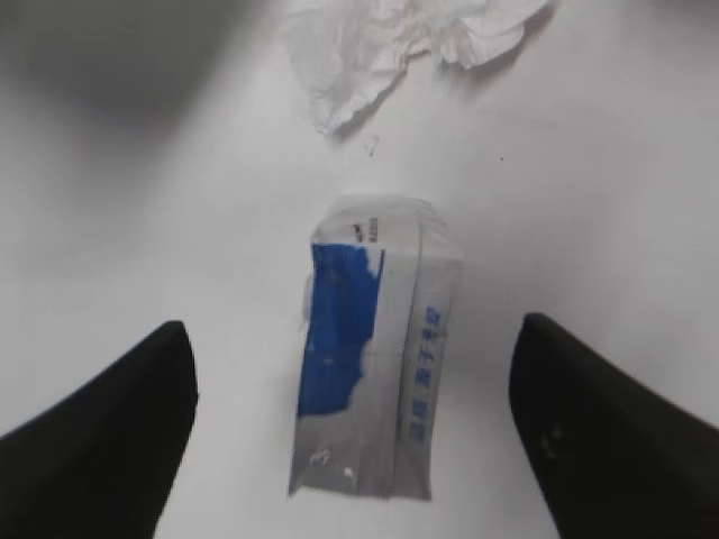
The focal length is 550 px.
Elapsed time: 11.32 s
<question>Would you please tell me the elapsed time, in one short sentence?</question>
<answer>The elapsed time is 11.32 s.</answer>
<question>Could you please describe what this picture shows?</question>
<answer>A small white and blue package with blue lettering on its side lies on a pale surface between two dark, blurry gripper fingers, with a crumpled piece of white tissue-like material near the top.</answer>
<question>What distance is the carton at pixel (371, 355) from the robot's fingertips?</question>
<answer>1.4 cm.</answer>
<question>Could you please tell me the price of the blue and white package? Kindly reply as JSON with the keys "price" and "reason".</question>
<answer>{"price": null, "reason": "The price can't be determined from the photo."}</answer>
